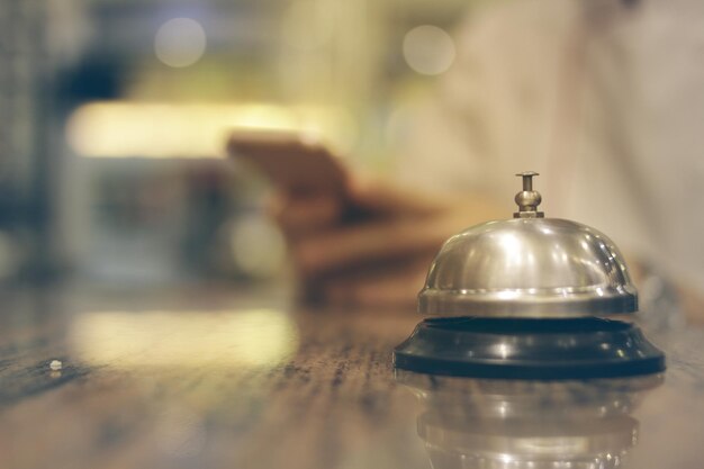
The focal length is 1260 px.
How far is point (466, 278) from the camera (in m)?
0.407
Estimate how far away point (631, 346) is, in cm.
39.9
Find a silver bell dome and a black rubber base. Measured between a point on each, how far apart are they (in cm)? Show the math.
Silver bell dome: pixel (529, 269), depth ~ 39.6 cm
Black rubber base: pixel (529, 349), depth ~ 38.6 cm
Difference across the image ~ 2.4 cm
Depth difference = 39.6 - 38.6 = 1.0 cm
Straight-line distance = sqrt(difference across the image**2 + depth difference**2) = sqrt(2.4**2 + 1.0**2) = 2.6 cm
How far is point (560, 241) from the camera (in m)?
0.407
